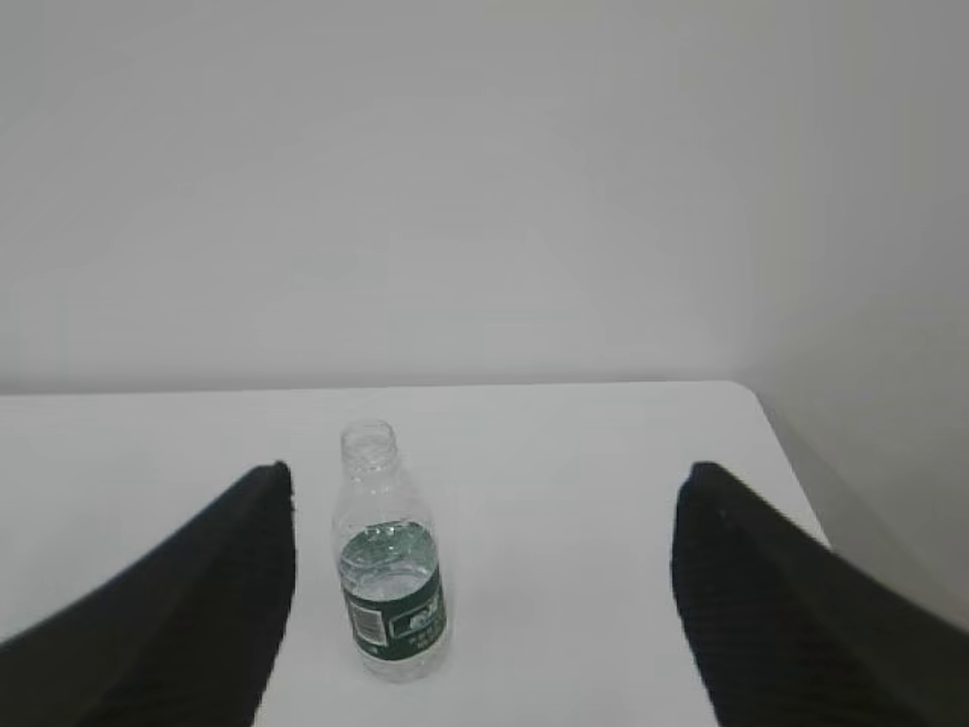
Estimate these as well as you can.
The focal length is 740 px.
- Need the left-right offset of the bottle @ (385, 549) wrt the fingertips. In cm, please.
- Left: 4.9cm.
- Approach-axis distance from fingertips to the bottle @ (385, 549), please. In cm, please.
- 22.7cm.
